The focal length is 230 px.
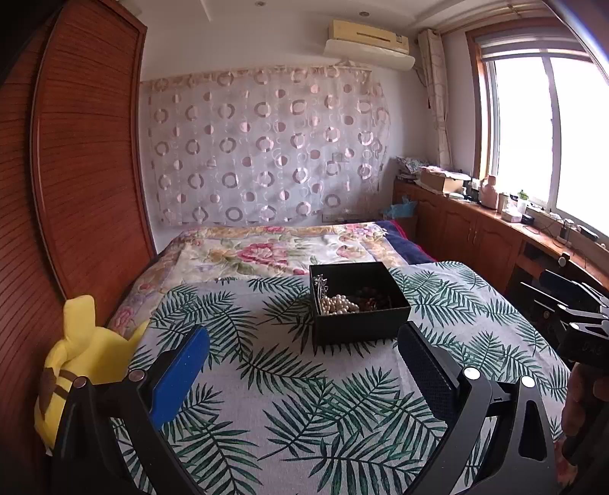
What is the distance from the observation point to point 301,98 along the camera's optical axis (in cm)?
173.0

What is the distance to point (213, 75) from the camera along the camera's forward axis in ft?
4.892

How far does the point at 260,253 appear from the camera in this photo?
122.6 cm

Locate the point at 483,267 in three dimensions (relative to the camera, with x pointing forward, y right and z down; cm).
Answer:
(120.7, 117.3, 5.1)

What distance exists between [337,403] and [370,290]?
19.9 centimetres

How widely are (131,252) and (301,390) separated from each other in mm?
1135

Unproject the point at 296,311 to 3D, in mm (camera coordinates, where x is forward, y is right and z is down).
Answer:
(372, -12, 84)

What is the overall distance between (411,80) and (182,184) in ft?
8.363

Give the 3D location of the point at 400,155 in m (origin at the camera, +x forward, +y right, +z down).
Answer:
(2.093, 0.990, -1.065)

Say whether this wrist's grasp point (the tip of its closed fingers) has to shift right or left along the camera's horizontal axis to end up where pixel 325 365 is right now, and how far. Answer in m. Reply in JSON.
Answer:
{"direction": "right", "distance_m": 0.027}

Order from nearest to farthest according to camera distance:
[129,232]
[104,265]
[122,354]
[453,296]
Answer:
1. [453,296]
2. [122,354]
3. [104,265]
4. [129,232]

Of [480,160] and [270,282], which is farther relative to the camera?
[480,160]

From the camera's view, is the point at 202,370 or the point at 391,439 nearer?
the point at 391,439

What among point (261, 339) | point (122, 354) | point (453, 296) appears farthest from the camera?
point (122, 354)

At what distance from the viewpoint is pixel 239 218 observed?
2.135 metres

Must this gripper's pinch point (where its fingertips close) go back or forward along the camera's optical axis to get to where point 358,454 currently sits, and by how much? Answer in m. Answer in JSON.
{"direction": "forward", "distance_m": 0.036}

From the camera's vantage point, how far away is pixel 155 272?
0.929 m

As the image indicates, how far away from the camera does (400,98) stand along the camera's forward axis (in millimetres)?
1816

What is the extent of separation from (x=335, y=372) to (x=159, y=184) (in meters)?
2.266

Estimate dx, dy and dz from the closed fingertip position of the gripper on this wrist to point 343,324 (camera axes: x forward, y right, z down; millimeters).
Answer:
(157, 50, 48)

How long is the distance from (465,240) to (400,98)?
157.5cm

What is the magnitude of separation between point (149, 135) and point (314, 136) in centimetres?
156.4

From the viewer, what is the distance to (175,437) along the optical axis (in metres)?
0.170

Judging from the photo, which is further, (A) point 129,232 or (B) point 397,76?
(B) point 397,76

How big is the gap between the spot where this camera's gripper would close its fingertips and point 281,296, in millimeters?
284

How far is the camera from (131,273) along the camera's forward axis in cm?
93.6

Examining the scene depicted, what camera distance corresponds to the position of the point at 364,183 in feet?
7.056
